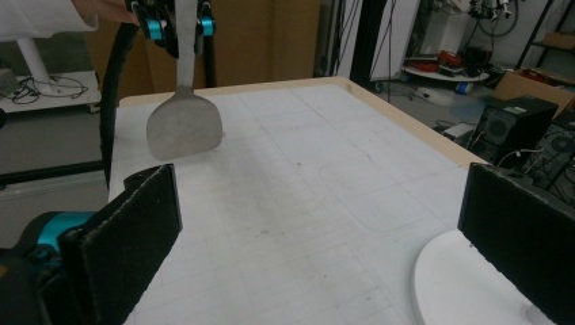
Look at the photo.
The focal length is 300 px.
Estimate the camera's range to the point at (x=244, y=141). (Unit: m) Format: JSON
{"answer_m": 0.50}
Estimate the camera's range to the blade at (x=185, y=125). (Unit: m) Format: JSON
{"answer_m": 0.35}
Estimate the camera's range to the point at (x=491, y=23). (Unit: m) Format: JSON
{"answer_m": 3.02}
Estimate the camera's range to the point at (x=442, y=45). (Unit: m) Format: JSON
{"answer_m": 2.97}
Estimate the camera's range to the point at (x=377, y=274). (Unit: m) Format: JSON
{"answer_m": 0.30}
Estimate the camera's range to the point at (x=559, y=44). (Unit: m) Format: JSON
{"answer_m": 2.64}
